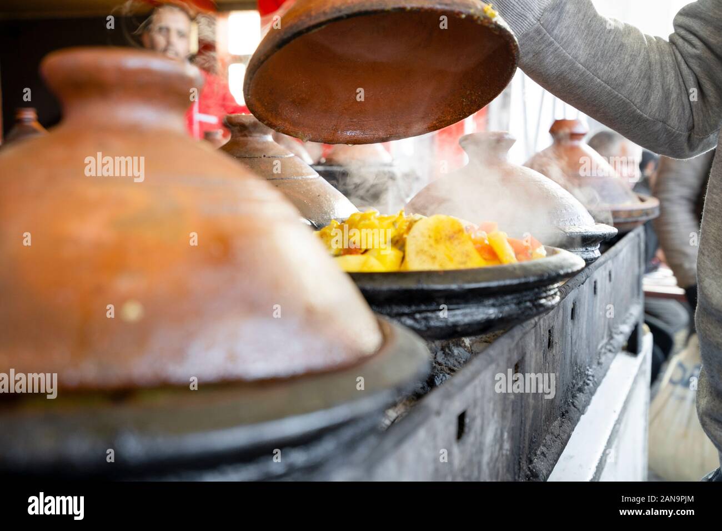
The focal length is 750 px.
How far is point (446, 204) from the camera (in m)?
0.978
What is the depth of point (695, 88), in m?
0.982
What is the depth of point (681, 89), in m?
0.982
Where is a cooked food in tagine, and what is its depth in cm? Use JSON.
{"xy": [422, 243], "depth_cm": 69.7}
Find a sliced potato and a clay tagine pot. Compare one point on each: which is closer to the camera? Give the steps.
Sliced potato: at (440, 245), depth ≈ 69.5 cm
Clay tagine pot: at (512, 199), depth ≈ 97.1 cm
Comparison: 69.5 < 97.1
Answer: sliced potato
